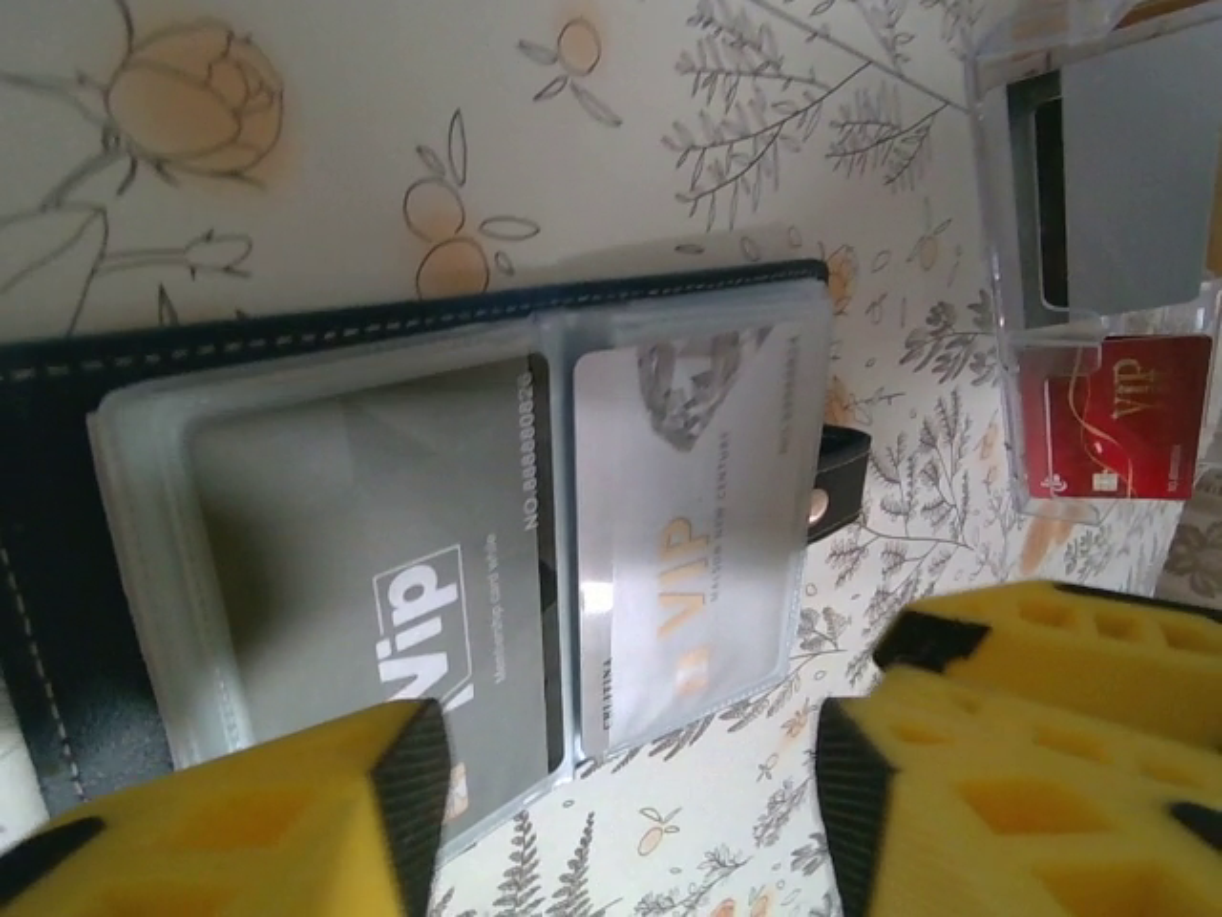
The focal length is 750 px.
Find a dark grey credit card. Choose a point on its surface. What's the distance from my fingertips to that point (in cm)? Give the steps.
Where the fingertips would meet: pixel (631, 732), depth ~ 9.4 cm
Dark grey credit card: pixel (379, 516), depth ~ 10.6 cm
Ahead = object depth - fingertip depth = 10.6 - 9.4 = 1.2 cm
Right of the fingertips ~ -3.6 cm
Down from the fingertips ~ -2.6 cm
Straight-line distance = sqrt(ahead**2 + right**2 + down**2) = sqrt(1.2**2 + (-3.6)**2 + (-2.6)**2) = 4.6 cm
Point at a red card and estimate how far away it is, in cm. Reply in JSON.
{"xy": [1114, 430], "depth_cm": 27.5}
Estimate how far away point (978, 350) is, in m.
0.251
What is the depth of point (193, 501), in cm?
8.8
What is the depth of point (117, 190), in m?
0.084
